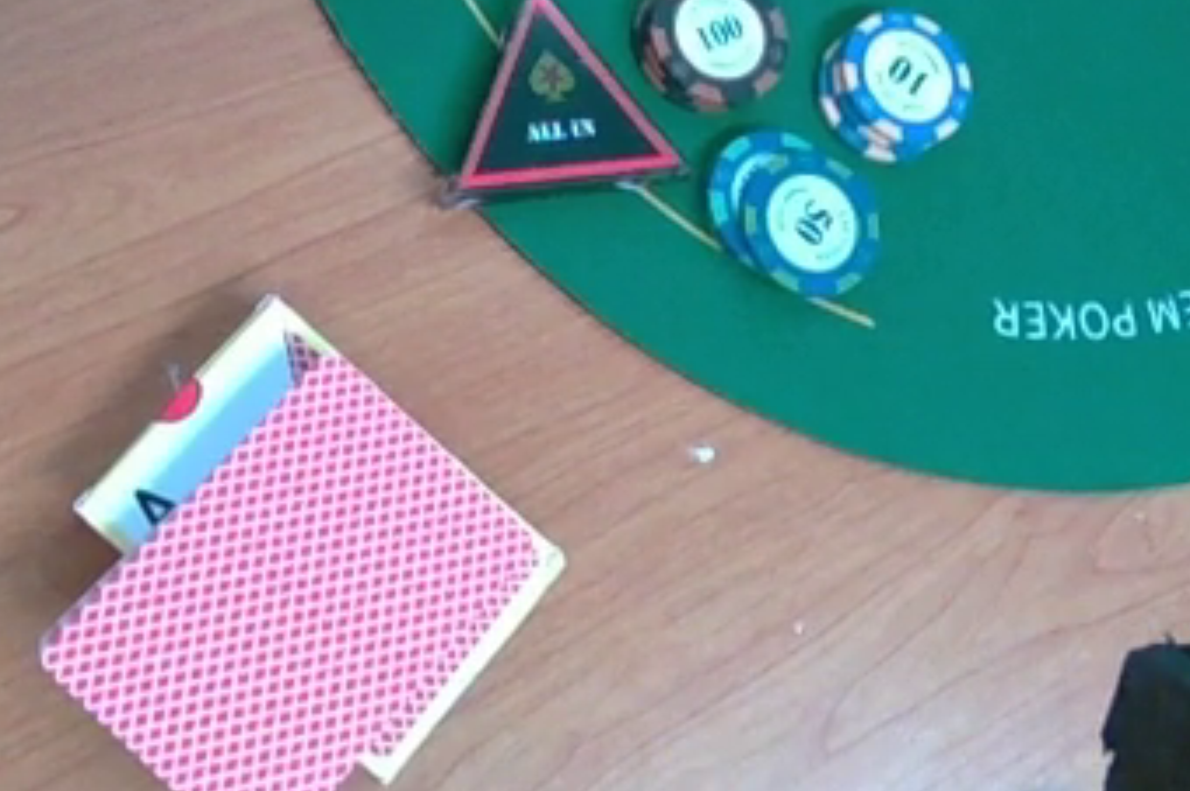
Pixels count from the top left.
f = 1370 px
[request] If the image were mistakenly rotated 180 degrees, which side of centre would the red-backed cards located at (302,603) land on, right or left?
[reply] Right
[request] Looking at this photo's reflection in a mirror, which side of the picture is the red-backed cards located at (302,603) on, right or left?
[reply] Right
